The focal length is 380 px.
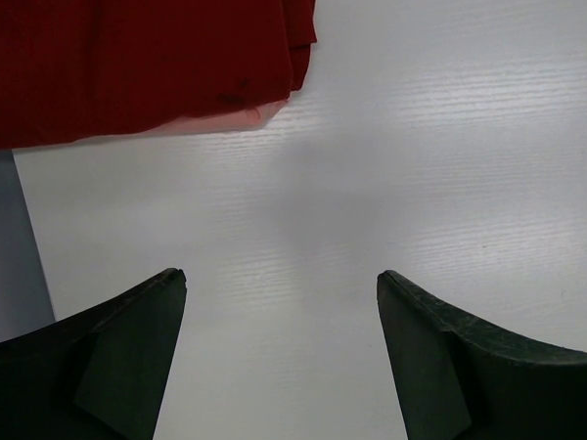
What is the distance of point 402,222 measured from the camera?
0.306m

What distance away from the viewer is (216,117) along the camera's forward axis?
263 mm

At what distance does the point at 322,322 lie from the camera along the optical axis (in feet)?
1.055

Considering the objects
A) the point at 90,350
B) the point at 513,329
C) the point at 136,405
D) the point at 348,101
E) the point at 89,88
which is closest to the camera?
the point at 90,350

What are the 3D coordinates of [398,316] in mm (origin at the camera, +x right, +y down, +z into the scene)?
(32, 29, 116)

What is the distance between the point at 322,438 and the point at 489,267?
8.38 inches

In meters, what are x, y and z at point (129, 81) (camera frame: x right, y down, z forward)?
(-0.098, -0.083, 0.230)

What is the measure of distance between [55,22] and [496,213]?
0.326 metres

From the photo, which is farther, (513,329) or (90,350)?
(513,329)

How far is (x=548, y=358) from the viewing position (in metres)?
0.060

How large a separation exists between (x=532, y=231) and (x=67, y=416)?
33.6 centimetres

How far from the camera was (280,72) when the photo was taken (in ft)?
0.770

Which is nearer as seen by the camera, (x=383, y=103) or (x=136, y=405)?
(x=136, y=405)

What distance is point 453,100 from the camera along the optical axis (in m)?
0.289

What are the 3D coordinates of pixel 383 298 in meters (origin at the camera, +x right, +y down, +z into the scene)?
(0.032, 0.028, 0.135)

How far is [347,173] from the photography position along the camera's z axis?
29.9 cm

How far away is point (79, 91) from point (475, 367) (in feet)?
0.814

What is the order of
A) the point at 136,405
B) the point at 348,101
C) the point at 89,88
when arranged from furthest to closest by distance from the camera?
the point at 348,101 > the point at 89,88 > the point at 136,405

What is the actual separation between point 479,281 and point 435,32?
0.198 meters

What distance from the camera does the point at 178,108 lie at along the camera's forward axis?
241 mm

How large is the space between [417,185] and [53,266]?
0.302 meters

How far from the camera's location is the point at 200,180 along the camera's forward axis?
29.9cm
